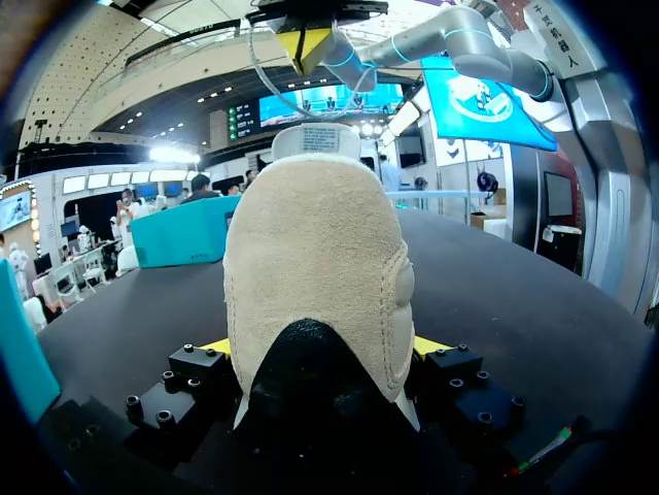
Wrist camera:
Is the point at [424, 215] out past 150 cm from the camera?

No.

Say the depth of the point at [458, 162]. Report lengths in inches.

I'd say 134.8 in.

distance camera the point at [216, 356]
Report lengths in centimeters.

7.5 cm.

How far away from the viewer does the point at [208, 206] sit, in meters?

Maybe 0.415 m.

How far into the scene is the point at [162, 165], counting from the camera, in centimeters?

454.0 cm, roughly.

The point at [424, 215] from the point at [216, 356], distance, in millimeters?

Around 812 mm.

